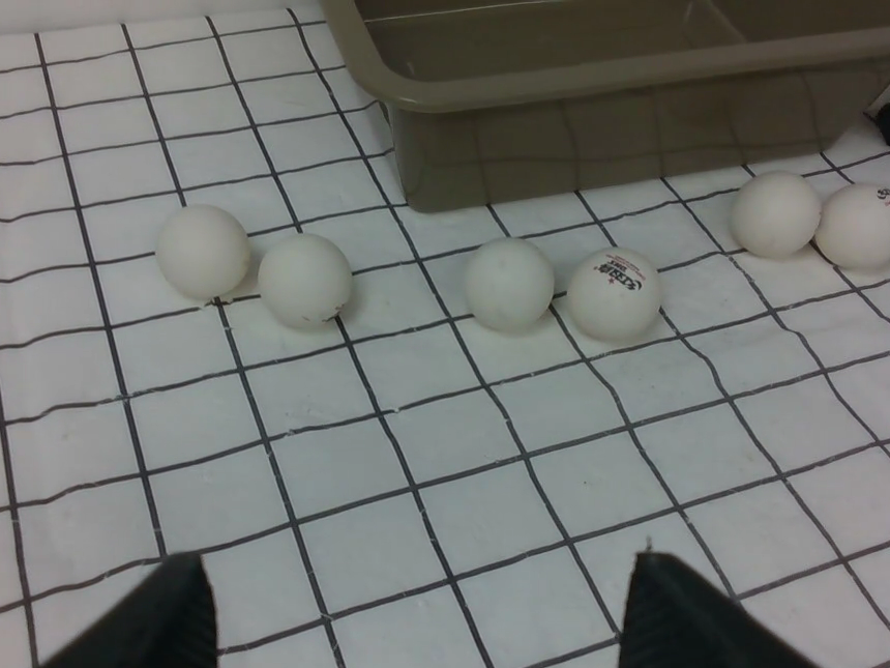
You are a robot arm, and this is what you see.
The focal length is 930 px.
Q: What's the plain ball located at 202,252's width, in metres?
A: 0.04 m
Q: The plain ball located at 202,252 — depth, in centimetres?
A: 40 cm
